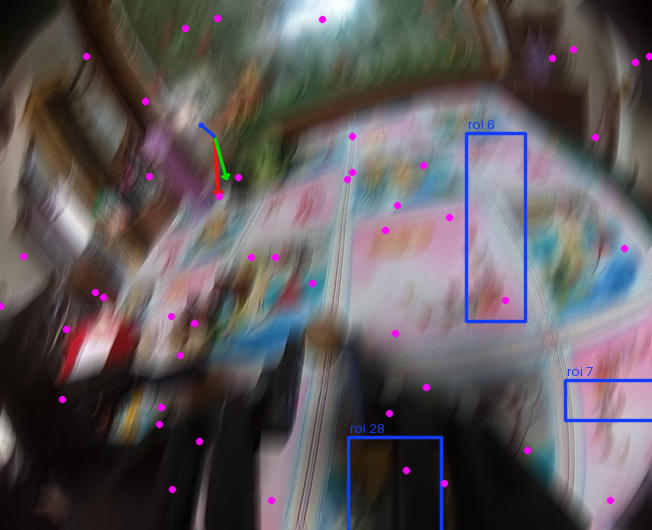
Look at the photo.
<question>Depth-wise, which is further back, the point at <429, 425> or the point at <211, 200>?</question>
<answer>The point at <211, 200>.</answer>
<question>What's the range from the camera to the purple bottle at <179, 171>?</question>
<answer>About 44.5 cm.</answer>
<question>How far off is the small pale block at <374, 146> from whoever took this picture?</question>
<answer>About 36.0 cm.</answer>
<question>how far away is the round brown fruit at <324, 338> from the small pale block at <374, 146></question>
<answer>About 35.1 cm.</answer>
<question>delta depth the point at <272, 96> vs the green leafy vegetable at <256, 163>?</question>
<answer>About 68.6 cm.</answer>
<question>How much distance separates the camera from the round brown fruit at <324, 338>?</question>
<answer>About 11.4 cm.</answer>
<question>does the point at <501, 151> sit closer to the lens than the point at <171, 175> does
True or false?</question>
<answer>True.</answer>
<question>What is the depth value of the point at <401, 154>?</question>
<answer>About 31.0 cm.</answer>
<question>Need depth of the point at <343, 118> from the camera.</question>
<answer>About 103.2 cm.</answer>
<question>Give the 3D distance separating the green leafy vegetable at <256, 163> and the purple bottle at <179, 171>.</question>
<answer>About 22.0 cm.</answer>
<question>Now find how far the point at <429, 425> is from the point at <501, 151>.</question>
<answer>About 33.4 cm.</answer>
